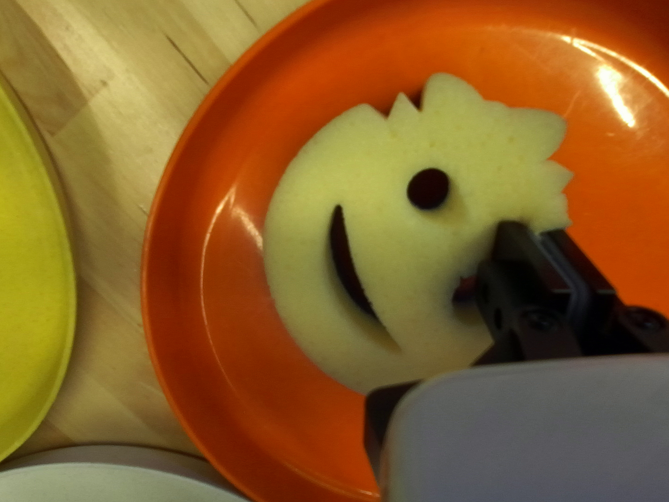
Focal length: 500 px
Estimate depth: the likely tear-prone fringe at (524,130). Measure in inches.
5.9 inches.
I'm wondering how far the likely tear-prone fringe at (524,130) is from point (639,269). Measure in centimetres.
9.8 centimetres.
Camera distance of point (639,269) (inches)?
8.1 inches.
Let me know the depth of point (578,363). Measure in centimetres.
8.0 centimetres.
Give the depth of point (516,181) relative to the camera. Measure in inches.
6.0 inches.
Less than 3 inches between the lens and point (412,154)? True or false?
False.
